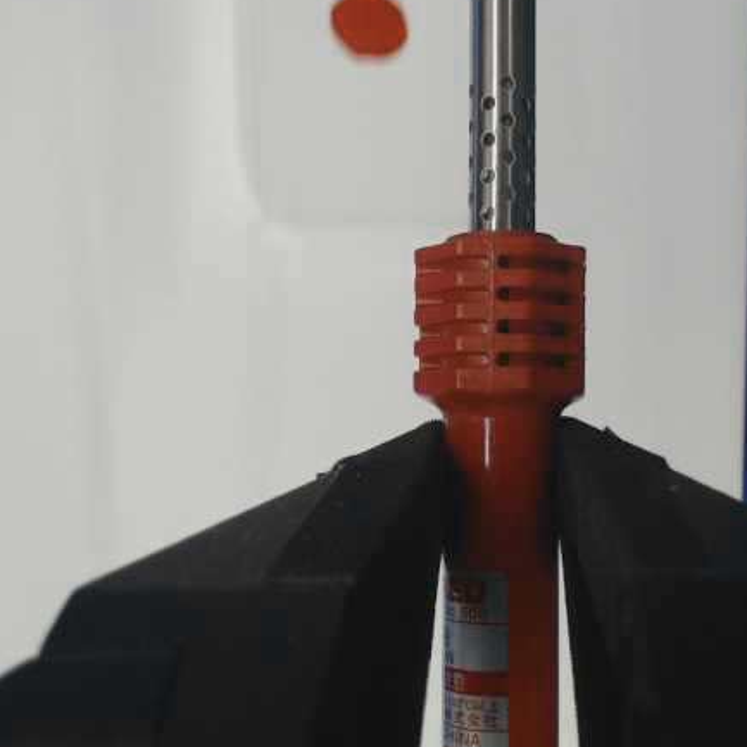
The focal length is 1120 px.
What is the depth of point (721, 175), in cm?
31.9
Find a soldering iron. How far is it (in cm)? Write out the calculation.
Pixel: (495, 492)
Edges: (414, 371), (582, 371)
Size in the image = 582 − 414 = 168 px
Real size ≈ 2.3 cm
Depth = focal length × real size ÷ size in the image = 1120 × 2.3 ÷ 168 = 15.3 cm
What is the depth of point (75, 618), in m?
0.078
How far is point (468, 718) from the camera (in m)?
0.152
